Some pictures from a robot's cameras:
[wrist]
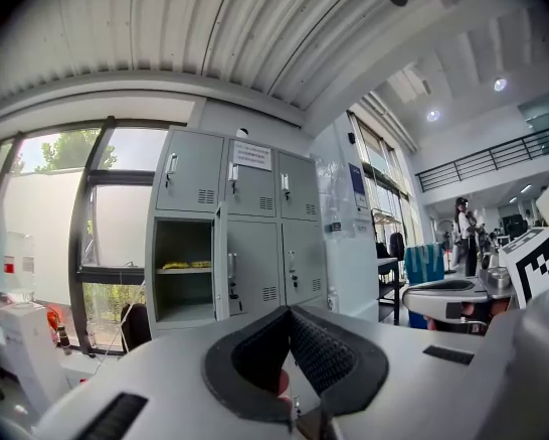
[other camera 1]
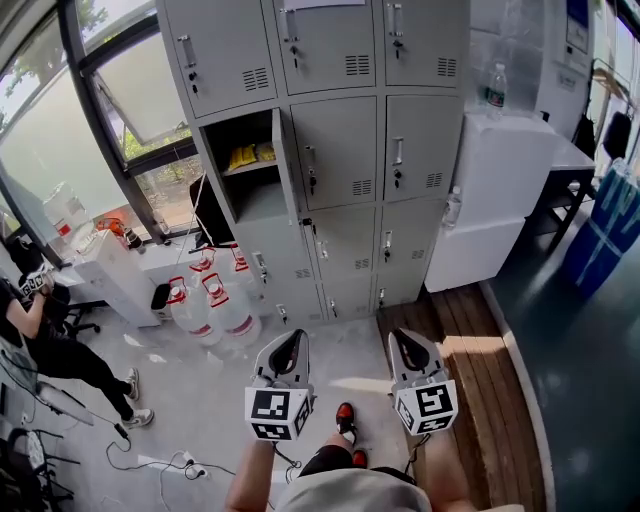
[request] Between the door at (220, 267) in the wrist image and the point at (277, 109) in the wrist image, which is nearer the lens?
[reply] Pretty sure it's the door at (220, 267) in the wrist image.
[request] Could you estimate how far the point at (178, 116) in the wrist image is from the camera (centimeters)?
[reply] Roughly 130.2 cm from the viewpoint.
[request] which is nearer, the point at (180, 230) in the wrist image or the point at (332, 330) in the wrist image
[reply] I'd say the point at (332, 330) in the wrist image.
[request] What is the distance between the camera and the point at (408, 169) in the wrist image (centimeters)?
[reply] Maybe 432.4 cm.
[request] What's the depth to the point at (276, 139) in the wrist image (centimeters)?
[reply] The point at (276, 139) in the wrist image sits about 155.4 cm away.
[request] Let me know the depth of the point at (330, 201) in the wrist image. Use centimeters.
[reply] I'd estimate 109.3 cm.
